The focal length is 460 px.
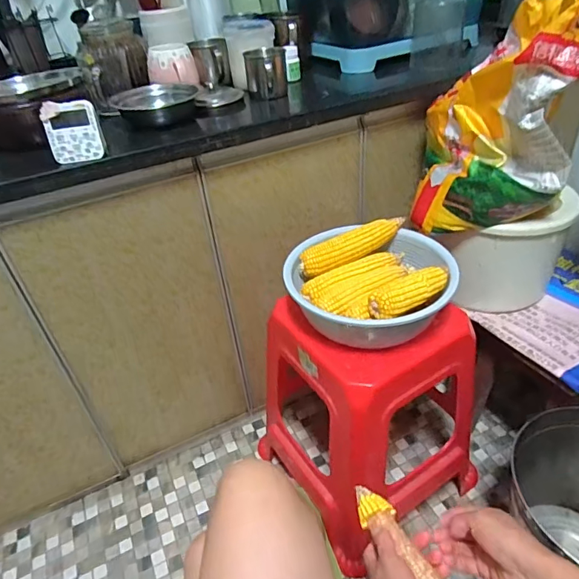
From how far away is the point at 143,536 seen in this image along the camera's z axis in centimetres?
103.0

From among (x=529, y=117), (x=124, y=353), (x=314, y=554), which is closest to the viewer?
(x=314, y=554)

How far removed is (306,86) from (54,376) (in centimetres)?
85.6

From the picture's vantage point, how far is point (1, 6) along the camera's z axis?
90.9 centimetres

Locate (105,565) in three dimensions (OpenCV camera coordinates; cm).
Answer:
(-39.4, 59.1, 97.6)

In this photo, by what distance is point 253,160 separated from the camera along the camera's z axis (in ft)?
2.779

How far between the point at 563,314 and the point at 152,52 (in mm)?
970

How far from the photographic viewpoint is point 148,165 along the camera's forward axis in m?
0.751

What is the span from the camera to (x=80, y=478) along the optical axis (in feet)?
3.580

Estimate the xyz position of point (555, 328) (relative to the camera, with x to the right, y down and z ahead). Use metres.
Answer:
(0.531, 0.078, 0.911)

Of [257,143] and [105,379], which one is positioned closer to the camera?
[257,143]

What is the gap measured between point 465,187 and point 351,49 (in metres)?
0.422

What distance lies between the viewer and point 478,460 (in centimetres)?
110.9

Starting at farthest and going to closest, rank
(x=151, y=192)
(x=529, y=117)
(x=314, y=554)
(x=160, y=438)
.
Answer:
(x=160, y=438)
(x=151, y=192)
(x=529, y=117)
(x=314, y=554)

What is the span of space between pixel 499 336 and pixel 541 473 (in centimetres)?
34.1

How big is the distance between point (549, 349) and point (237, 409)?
28.67 inches

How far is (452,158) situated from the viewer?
859 mm

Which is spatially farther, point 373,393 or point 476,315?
point 476,315

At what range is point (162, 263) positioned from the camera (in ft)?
2.834

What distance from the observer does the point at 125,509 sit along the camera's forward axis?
42.32 inches

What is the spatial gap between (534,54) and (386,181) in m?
0.386

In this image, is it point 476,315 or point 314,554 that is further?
point 476,315

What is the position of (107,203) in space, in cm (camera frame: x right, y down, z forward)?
(-30.5, -14.5, 76.3)
